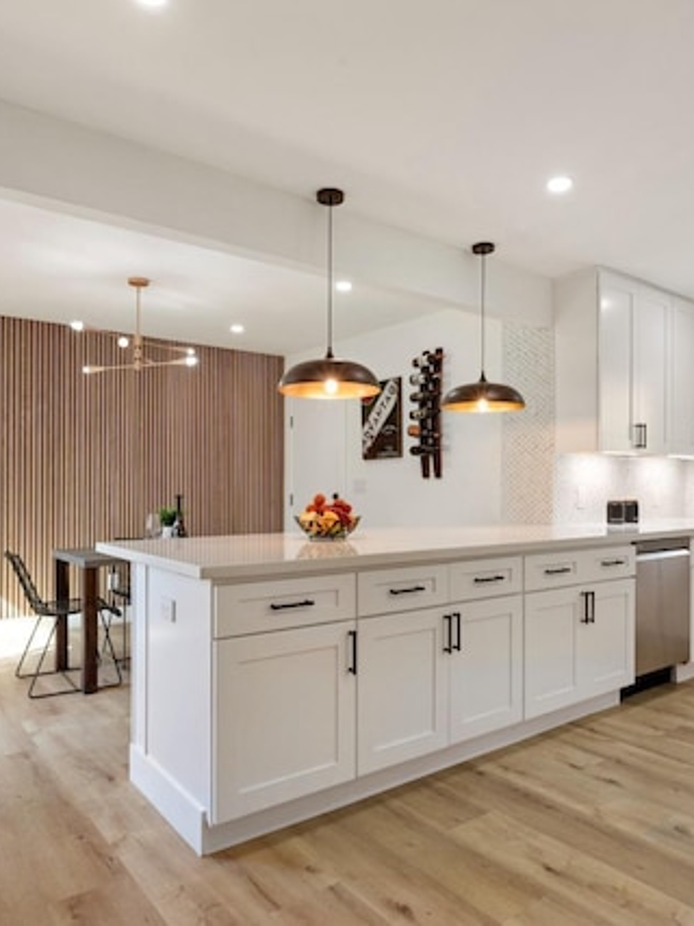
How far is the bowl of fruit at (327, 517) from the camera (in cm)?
313.7
